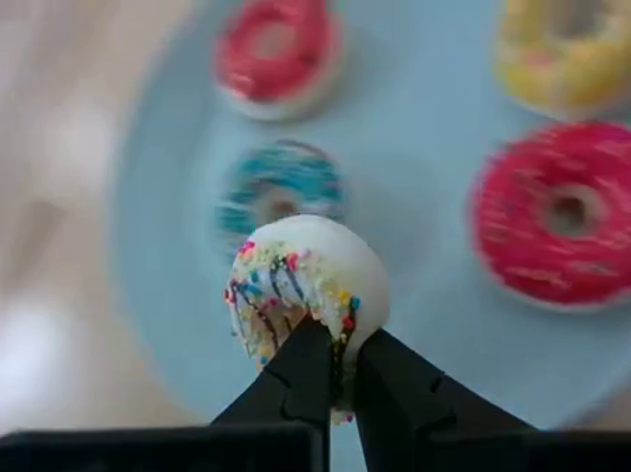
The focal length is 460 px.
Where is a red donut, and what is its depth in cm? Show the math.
Location: (578, 193)
Edges: (574, 124), (586, 308)
Apparent size = √((586 - 574)² + (308 - 124)²) = 184 px
True size ≈ 5.1 cm
Depth = focal length × true size / apparent size = 460 × 5.1 / 184 = 12.8 cm
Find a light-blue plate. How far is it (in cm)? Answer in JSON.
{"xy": [417, 118], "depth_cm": 16.0}
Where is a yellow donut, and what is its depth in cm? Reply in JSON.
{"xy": [570, 77], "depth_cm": 12.5}
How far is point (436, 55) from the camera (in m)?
0.161
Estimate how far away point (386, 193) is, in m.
0.159
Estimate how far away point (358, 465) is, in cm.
13.6
